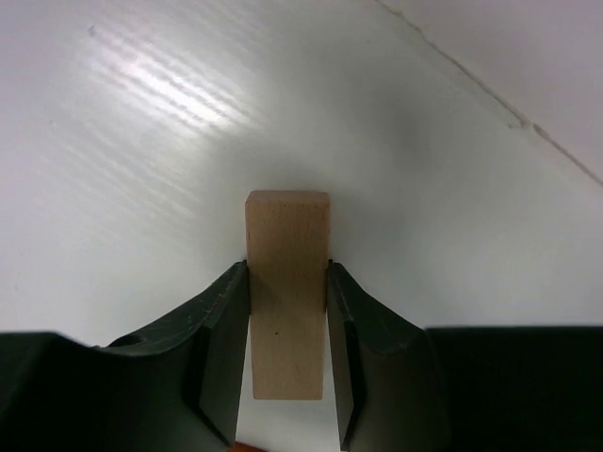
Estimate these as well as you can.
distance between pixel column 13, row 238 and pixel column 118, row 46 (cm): 8.5
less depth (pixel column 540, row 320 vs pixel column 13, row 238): pixel column 13, row 238
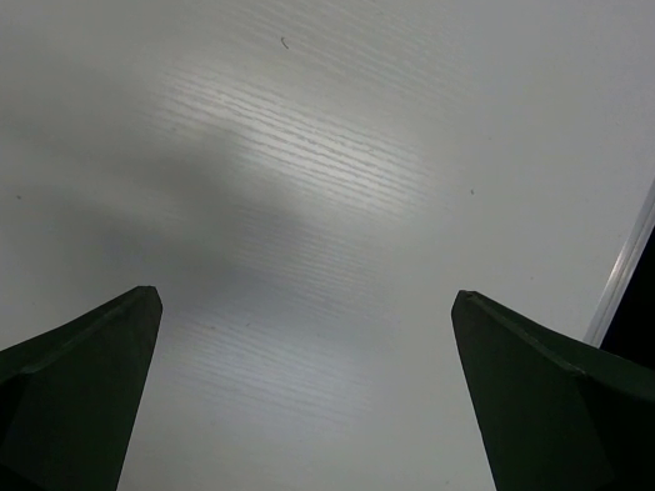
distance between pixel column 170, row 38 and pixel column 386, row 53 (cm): 11.3
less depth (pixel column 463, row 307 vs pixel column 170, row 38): pixel column 463, row 307
